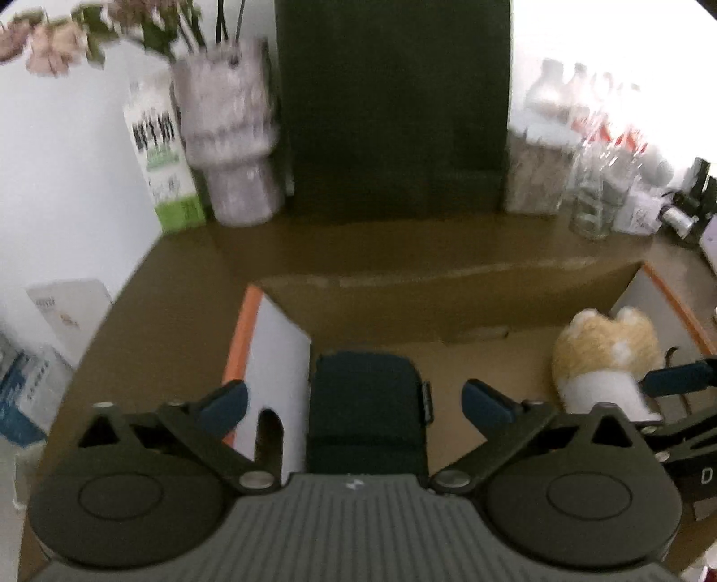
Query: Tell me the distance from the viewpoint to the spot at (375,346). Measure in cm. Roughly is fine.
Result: It's 26cm away.
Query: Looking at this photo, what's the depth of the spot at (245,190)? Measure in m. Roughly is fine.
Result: Its depth is about 0.40m.
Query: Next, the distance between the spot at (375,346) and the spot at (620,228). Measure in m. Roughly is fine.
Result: 0.42m
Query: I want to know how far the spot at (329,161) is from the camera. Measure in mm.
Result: I'd estimate 370mm.
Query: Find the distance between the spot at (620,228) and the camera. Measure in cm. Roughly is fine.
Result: That's 37cm.
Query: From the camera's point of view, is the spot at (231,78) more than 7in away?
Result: yep
